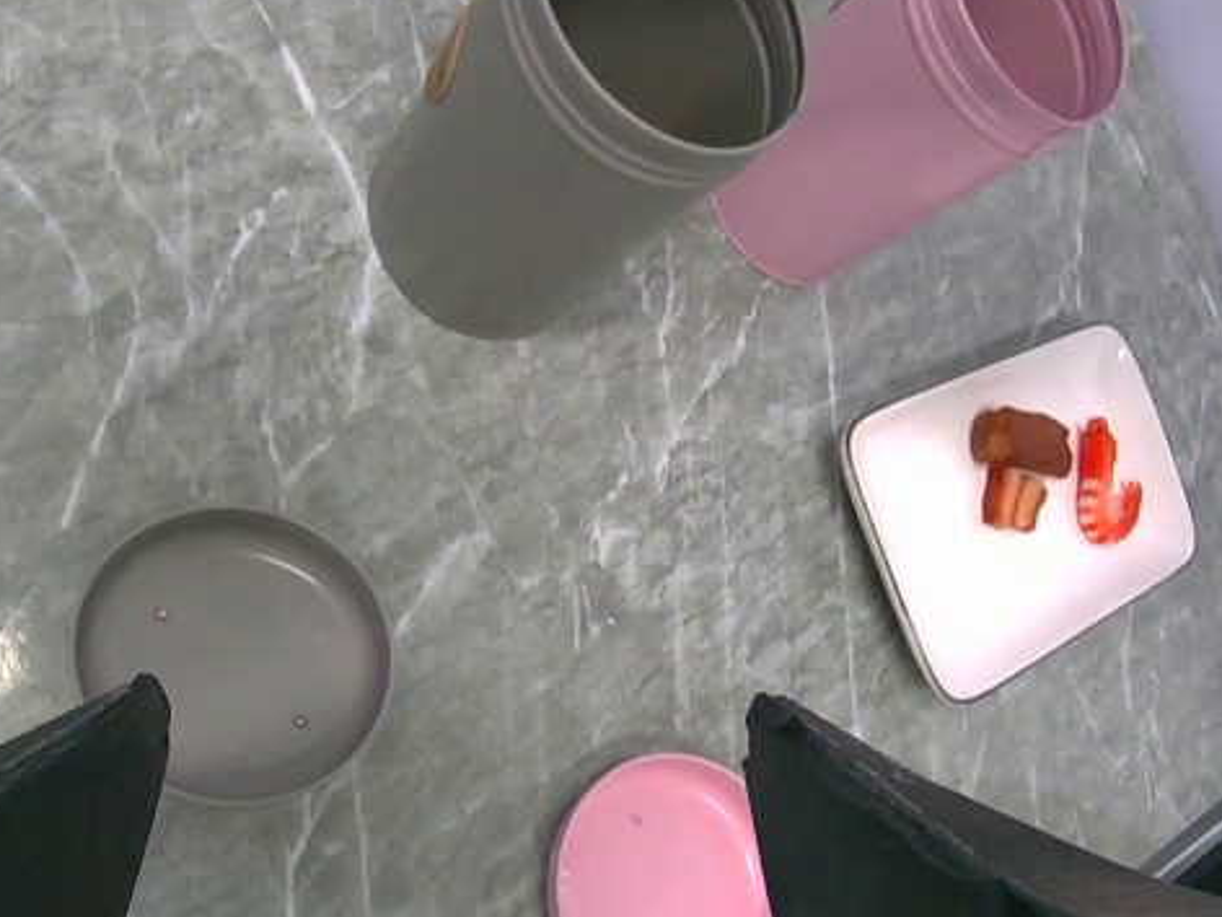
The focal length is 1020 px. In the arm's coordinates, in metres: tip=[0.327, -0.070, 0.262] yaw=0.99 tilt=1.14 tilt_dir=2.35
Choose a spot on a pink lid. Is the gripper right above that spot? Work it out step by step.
Pink lid: pixel (661, 915)
Going straight down, the gripper lands at: (203, 764)
Offset right in the picture ≈ 0.195 m
Offset up in the picture ≈ -0.058 m
Picture right, in the arm's axes = (cos(yaw), sin(yaw)) = (cos(0.99), sin(0.99)) = (0.549, 0.836)
Picture up, in the arm's axes = (-sin(yaw), cos(yaw)) = (-0.836, 0.549)
Move = offset right × picture right + offset up × picture up = 0.195 × (0.549, 0.836) + (-0.058) × (-0.836, 0.549) = (0.156, 0.131) m
New position = tip + move = (0.327, -0.070) + (0.156, 0.131) = (0.483, 0.061) m
Distance to move = √(0.156² + 0.131²) = 0.204 m
Lined up (within 0.02 m)? 0.204 ≥ 0.02, so no
